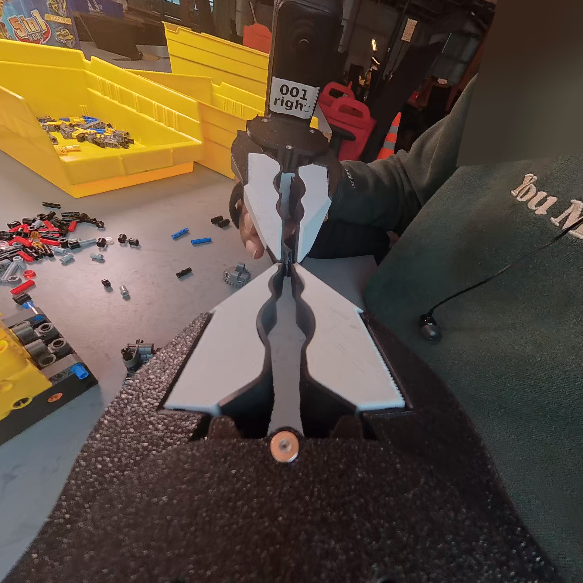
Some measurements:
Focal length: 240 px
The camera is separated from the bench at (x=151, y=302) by 22 cm.
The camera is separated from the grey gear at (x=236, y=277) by 24 cm.
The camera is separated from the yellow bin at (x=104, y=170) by 29 cm.
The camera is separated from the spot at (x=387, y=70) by 410 cm.
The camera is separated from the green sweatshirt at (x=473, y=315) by 18 cm.
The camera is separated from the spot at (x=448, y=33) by 413 cm.
